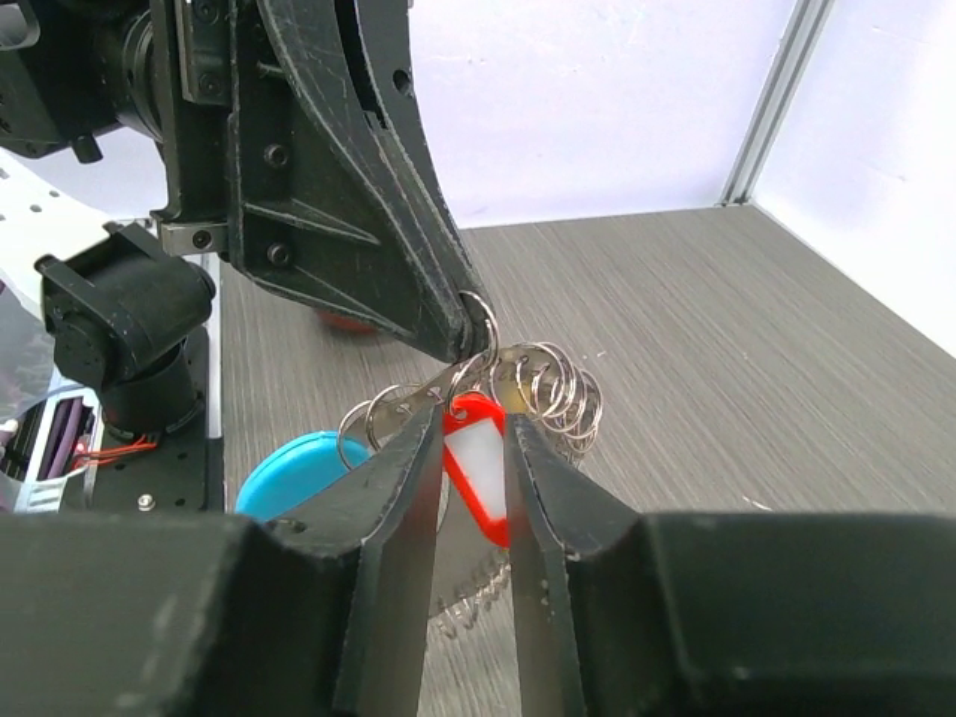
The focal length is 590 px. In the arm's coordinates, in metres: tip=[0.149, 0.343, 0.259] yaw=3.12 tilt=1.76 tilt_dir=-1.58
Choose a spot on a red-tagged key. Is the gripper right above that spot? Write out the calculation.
Red-tagged key: at (475, 418)
Where the gripper would land: (467, 443)
Error right in the picture: about 0.002 m
Error up in the picture: about 0.006 m
Picture right, in the arm's axes = (cos(yaw), sin(yaw)) = (cos(3.12), sin(3.12)) = (-1.000, 0.022)
Picture up, in the arm's axes = (-sin(yaw), cos(yaw)) = (-0.022, -1.000)
Move = error right * picture right + error up * picture up = 0.002 * (-1.000, 0.022) + 0.006 * (-0.022, -1.000) = (-0.002, -0.006) m
New position = tip + move = (0.149, 0.343) + (-0.002, -0.006) = (0.147, 0.337) m
Length of the move = sqrt((-0.002)^2 + (-0.006)^2) = 0.006 m
Lined up (within 0.02 m)? 0.006 < 0.02, so yes
